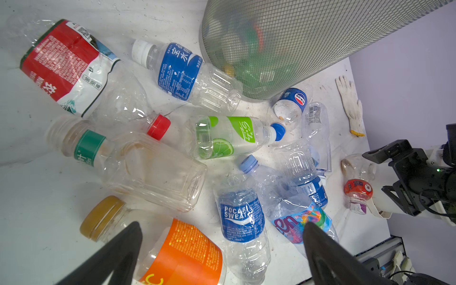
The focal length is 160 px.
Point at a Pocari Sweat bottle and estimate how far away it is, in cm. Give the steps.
Location: (192, 80)
Edge pixels: (172, 95), (196, 55)
Apparent size = √((196 − 172)² + (95 − 55)²) = 47 px
Physical size ≈ 6.4 cm
Distance = focal length × physical size ÷ apparent size = 160 × 6.4 ÷ 47 = 21.8 cm
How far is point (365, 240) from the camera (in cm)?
44.4
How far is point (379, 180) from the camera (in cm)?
46.5
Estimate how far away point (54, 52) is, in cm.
15.9
